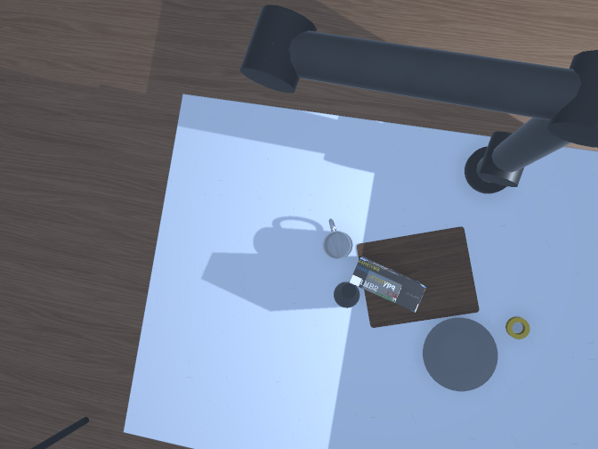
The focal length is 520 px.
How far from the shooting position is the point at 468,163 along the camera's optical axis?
136.2 centimetres

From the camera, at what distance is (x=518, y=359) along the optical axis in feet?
4.448

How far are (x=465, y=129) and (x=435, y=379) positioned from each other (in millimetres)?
1051

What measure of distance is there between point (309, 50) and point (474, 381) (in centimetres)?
99.6

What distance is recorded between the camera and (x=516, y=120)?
1.978 meters

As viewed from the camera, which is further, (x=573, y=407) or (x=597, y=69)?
(x=573, y=407)

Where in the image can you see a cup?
(346, 295)

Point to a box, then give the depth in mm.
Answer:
(388,283), 1219 mm

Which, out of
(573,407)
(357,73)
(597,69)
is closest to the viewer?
(597,69)

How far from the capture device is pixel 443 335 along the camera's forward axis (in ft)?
4.530

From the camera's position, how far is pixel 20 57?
2.303 metres

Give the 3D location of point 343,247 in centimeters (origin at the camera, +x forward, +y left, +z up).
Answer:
(143.3, -12.6, -6.3)

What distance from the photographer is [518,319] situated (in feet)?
4.403

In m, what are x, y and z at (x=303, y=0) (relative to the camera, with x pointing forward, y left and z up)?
(2.123, -0.018, 0.919)

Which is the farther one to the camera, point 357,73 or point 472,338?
point 472,338

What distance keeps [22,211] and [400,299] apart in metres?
1.802

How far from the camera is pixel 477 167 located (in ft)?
4.422

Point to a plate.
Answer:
[460, 354]

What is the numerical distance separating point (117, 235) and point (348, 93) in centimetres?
113.3

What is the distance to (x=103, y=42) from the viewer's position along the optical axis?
2.248 m
